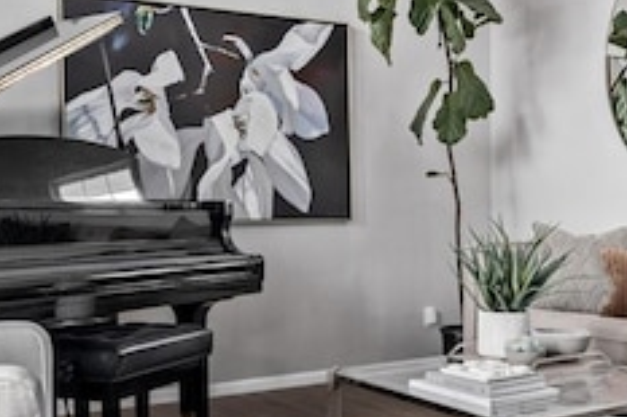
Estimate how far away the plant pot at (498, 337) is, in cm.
285.6
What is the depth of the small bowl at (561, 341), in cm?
321.5
